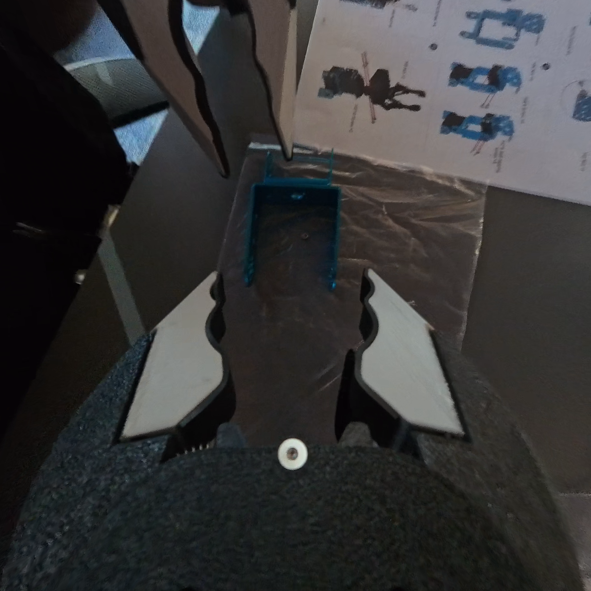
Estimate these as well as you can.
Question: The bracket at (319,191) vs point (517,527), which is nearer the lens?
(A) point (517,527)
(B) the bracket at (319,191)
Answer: (A)

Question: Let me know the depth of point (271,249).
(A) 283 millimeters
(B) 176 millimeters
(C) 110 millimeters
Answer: (B)

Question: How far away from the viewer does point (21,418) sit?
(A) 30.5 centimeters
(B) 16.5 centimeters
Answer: (B)

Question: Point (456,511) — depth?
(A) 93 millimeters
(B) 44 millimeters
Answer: (B)

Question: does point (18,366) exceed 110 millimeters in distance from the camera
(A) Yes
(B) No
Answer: (A)

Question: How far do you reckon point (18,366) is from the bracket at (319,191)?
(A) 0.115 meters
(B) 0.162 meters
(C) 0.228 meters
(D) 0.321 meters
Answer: (C)

